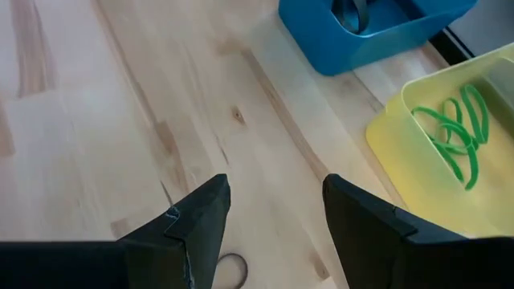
Where do I need to move, side to side and up and down, to be pointing at the blue bin at pixel 404,32? Reply in plain English.
Answer:
I'd say 13.1cm to the right and 6.7cm up.
I need to point straight at the yellow basket at pixel 474,212. How much left/right, how much up/down? Reply in plain English.
Answer:
Slide 13.6cm to the right and 4.9cm down.
How far ahead along the tool axis is the yellow basket at pixel 474,212 from the TCP? Reply in plain English.
Answer:
5.0cm in the pointing direction.
How far to go forward till I'm level with the blue bin at pixel 404,32? Reply in plain English.
Answer:
17.2cm.
